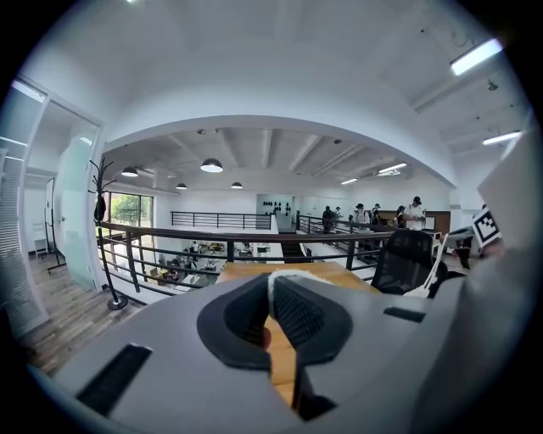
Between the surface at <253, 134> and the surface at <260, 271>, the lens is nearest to the surface at <260, 271>.
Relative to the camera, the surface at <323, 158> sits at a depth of 4.967 meters.
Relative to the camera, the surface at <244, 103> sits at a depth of 1.040 meters.
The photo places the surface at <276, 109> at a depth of 1.063 meters.
